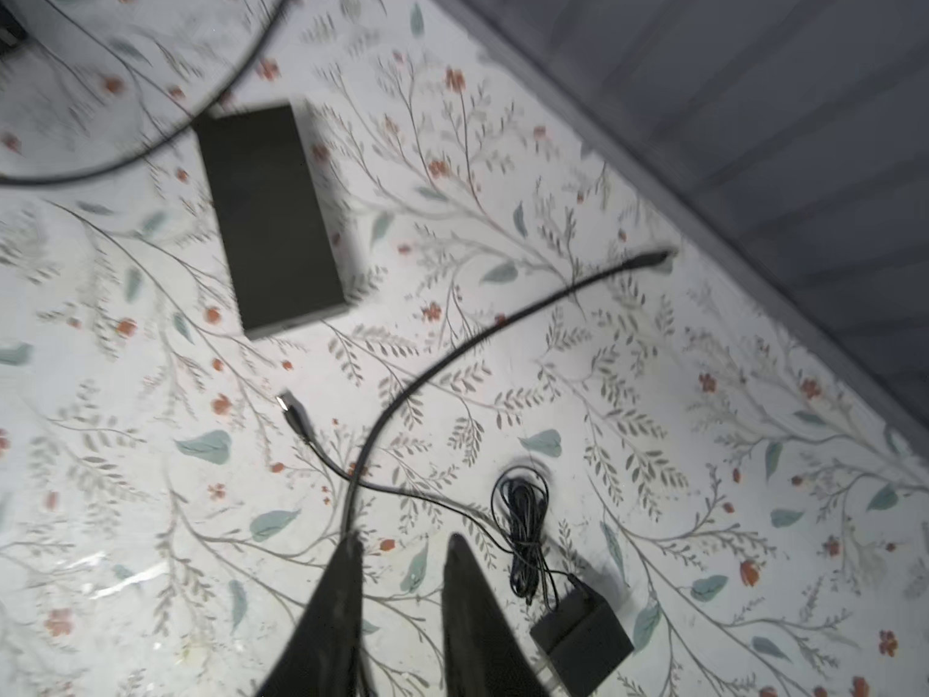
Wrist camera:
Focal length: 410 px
how much do i slide the jaws over and up or down so they're lined up on the power adapter at (582, 639)
Use centimetres. Digits only. Use signs: + is left and up.
Answer: -10.9, -18.3
The power adapter at (582, 639) — how far ahead of the fingertips along the approach axis, in centimetres? Digits only.
Answer: 7.7
